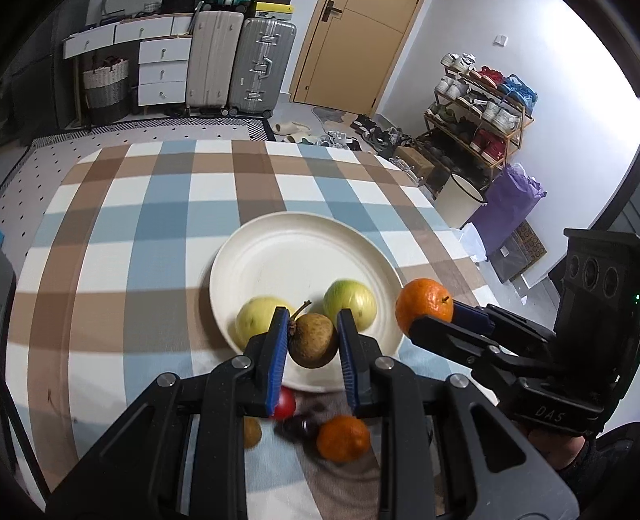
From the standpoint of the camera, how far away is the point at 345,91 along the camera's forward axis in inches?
107.04

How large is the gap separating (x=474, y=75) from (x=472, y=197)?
1.062m

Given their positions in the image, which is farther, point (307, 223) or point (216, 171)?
point (216, 171)

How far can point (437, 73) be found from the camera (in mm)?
2020

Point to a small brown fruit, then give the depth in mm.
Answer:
[311, 341], 114 mm

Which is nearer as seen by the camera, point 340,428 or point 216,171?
point 340,428

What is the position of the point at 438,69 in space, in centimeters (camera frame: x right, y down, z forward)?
(139.6, -216.9, 198.7)

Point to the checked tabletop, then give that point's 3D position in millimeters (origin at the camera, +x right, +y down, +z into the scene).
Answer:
(118, 247), at (-273, -14, 255)

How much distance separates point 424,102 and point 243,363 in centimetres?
321.0

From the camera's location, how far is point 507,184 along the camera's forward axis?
1.235 metres

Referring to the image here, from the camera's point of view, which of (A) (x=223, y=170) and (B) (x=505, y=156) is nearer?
(A) (x=223, y=170)

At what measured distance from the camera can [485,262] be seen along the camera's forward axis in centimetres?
157.6

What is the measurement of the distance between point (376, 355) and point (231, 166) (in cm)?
45.2

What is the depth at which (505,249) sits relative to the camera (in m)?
1.488

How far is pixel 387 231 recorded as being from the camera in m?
0.452

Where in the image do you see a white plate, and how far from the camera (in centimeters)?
(287, 247), 34.2 centimeters

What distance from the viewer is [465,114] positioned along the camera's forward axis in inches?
63.60

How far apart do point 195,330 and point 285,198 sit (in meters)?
0.268

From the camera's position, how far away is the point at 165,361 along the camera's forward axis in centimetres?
20.5

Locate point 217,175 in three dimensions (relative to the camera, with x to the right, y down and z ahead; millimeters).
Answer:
(-187, -154, 406)
